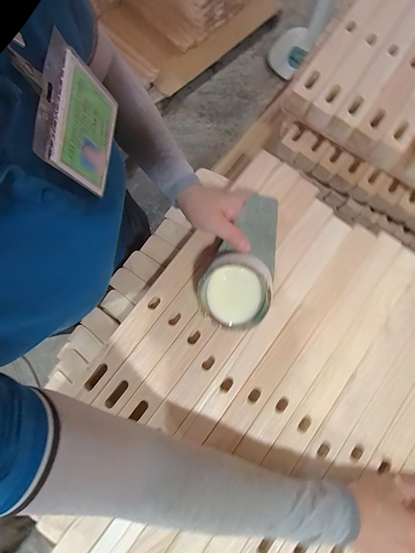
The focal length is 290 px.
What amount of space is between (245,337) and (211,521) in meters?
0.183

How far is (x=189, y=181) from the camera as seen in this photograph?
358 mm

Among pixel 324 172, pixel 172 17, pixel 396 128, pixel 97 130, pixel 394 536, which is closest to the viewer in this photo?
pixel 97 130

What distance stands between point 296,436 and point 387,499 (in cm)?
11.0

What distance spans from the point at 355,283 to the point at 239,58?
181.2cm

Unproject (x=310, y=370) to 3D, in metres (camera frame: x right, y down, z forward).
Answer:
(0.128, 0.118, 0.364)

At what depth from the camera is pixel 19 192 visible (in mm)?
206

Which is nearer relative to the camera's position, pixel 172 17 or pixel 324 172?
pixel 324 172

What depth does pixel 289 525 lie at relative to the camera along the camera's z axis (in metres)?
0.277

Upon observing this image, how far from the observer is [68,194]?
253mm

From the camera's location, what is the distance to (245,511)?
27.1 cm

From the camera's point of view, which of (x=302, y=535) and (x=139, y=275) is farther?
(x=139, y=275)

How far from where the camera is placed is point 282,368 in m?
0.365

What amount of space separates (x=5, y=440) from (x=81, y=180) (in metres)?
0.199

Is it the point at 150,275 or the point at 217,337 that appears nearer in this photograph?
the point at 217,337

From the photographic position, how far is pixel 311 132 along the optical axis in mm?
475

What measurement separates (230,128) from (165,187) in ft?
4.383

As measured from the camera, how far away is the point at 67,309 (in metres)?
0.269

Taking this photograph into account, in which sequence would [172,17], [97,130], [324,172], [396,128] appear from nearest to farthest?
[97,130], [396,128], [324,172], [172,17]

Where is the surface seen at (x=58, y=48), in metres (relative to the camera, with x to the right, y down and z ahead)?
(-0.114, -0.175, 0.223)

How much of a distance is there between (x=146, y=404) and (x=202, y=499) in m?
0.123

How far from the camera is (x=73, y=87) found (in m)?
0.239

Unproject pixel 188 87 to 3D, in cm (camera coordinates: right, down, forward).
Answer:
(-10.4, -106.1, 162.9)
